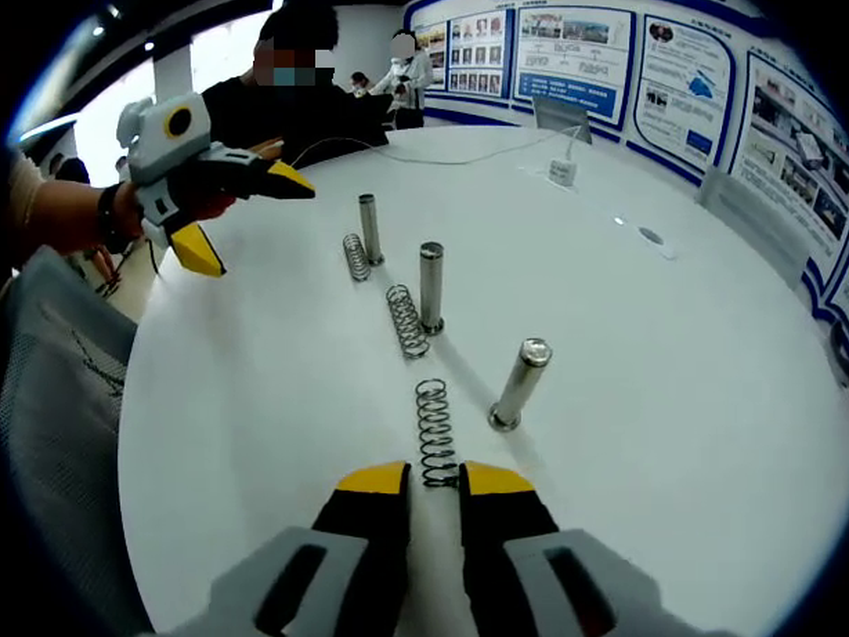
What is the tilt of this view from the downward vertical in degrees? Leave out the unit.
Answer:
44
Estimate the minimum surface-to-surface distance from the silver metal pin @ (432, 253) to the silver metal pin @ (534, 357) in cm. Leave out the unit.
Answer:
5.9
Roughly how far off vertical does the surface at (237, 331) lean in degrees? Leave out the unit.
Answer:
90
